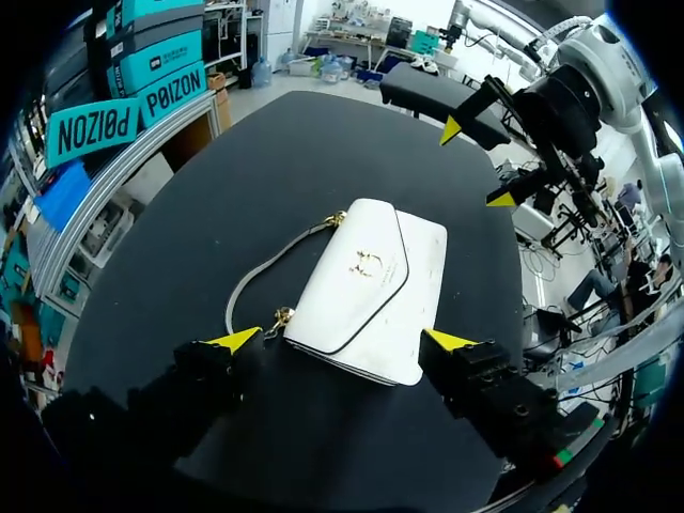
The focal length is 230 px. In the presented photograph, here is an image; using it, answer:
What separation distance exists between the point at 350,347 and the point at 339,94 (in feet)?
10.519

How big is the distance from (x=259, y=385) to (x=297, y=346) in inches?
2.58

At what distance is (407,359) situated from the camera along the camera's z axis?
183 mm

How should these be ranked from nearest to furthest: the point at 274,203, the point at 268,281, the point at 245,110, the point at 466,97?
the point at 268,281, the point at 274,203, the point at 466,97, the point at 245,110

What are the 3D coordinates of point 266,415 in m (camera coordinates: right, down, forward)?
(-0.078, 0.168, 0.184)

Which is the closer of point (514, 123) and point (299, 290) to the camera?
point (299, 290)

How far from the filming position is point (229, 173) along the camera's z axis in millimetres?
354

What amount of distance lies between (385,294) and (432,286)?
5.8cm

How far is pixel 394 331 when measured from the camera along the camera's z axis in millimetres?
197

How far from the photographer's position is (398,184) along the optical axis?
1.292ft

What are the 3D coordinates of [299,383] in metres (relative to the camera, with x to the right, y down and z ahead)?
(-0.044, 0.136, 0.209)

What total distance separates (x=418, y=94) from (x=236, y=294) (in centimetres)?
107.8

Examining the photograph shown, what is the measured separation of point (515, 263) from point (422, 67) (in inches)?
70.96

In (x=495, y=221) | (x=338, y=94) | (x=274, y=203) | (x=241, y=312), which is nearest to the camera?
(x=241, y=312)

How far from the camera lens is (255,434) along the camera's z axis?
0.169 meters

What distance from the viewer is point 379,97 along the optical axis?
2630 millimetres

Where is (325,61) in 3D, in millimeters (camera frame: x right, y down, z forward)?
(-256, -3071, 2614)

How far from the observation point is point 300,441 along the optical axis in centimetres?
17.3

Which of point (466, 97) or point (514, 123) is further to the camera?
point (514, 123)

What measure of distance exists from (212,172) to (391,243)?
34.4cm

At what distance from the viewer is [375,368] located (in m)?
0.178

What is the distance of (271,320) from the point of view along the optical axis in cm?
24.0

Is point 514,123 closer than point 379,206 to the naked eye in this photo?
No
